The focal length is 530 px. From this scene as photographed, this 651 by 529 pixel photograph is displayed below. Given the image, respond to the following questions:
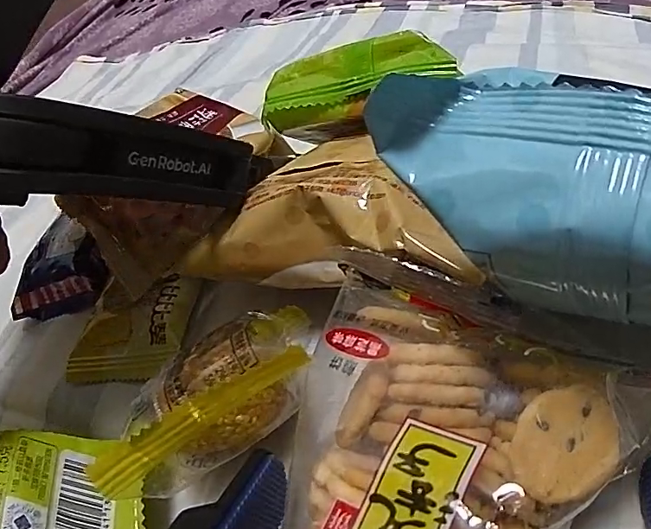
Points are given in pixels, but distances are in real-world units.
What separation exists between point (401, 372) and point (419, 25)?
1.444 feet

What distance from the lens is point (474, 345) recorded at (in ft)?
0.32

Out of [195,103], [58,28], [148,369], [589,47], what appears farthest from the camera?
[58,28]

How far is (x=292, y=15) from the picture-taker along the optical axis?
1.917 ft

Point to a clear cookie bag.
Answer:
[430,517]

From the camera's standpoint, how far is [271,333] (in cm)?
11.5

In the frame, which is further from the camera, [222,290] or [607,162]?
[222,290]

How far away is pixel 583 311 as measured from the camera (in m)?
0.08

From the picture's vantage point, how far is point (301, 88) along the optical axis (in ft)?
0.56

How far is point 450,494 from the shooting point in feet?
0.25

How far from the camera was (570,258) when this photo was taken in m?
0.07

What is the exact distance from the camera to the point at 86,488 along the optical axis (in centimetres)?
12.7

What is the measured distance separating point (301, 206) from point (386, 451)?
0.235 ft

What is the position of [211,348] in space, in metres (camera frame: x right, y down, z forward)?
(-0.026, 0.018, 0.117)

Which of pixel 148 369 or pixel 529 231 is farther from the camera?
pixel 148 369

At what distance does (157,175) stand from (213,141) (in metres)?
0.02

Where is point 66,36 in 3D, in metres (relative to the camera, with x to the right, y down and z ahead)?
(-0.507, -0.418, 0.844)

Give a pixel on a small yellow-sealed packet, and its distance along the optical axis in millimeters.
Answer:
[222,396], 105 millimeters

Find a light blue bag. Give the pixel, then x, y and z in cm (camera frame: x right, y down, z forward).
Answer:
(631, 198), at (4.0, -1.0, 6.1)

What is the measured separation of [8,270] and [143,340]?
0.514 feet
